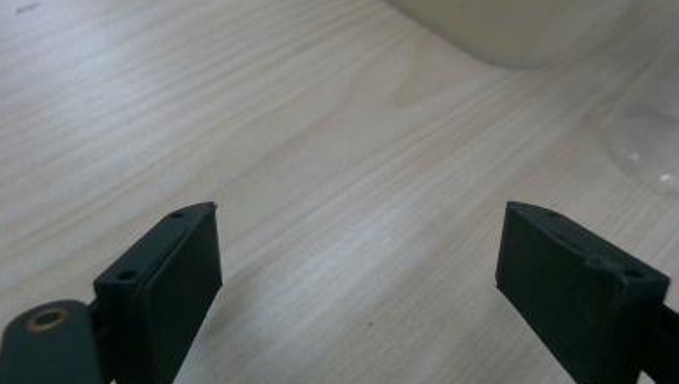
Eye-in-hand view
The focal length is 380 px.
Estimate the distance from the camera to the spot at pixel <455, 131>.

0.156 meters

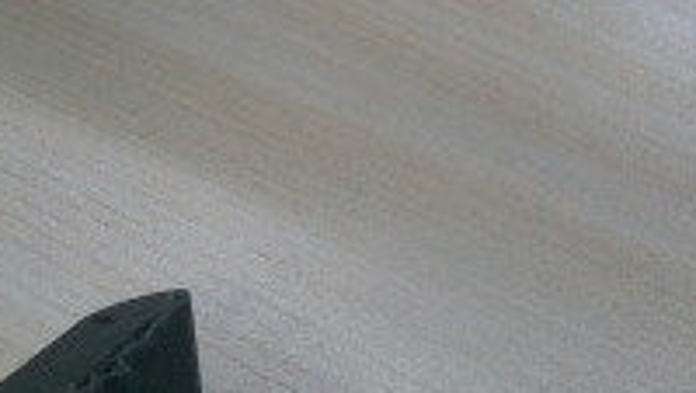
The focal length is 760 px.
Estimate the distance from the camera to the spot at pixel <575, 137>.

0.125 meters

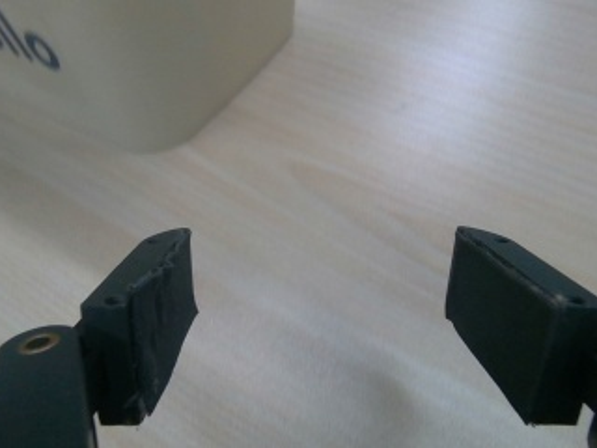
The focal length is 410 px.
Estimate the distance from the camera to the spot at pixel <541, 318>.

0.069 meters

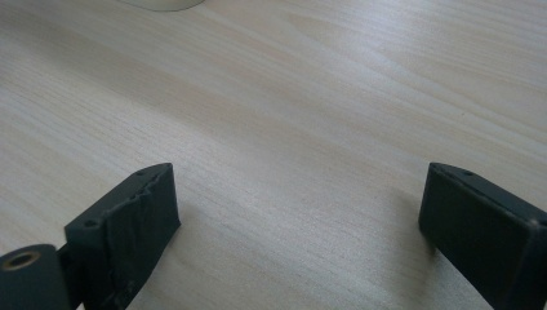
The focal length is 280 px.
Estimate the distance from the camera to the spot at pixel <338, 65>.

0.140 meters

